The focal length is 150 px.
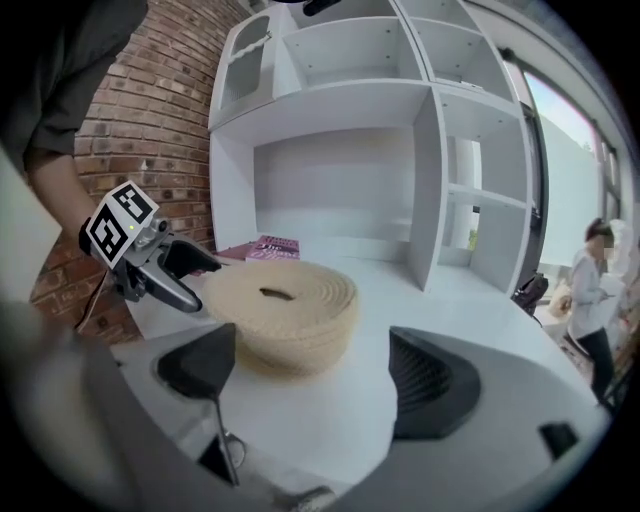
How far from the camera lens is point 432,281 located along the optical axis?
31.0 centimetres

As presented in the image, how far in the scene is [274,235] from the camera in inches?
29.54

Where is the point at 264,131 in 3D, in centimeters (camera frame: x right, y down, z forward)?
(-19.9, -47.9, 47.1)

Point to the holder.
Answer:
(281, 305)

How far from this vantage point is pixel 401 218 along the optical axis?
0.583 m

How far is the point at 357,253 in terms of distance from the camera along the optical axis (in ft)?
1.909

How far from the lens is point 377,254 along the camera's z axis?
1.825 feet

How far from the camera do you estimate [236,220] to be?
23.58 inches

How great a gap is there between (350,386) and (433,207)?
1.286 ft

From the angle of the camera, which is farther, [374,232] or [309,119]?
[374,232]

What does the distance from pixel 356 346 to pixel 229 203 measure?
642mm

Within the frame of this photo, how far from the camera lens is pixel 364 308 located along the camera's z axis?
0.288 metres

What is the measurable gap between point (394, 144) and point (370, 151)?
10.6 centimetres

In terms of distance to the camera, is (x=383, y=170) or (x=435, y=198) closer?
(x=435, y=198)

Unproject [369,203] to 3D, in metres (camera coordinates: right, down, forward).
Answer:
(0.230, -0.222, 0.610)

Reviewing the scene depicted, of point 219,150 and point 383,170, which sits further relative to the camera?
point 383,170

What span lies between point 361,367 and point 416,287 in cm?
27.8

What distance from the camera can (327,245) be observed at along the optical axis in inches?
24.17
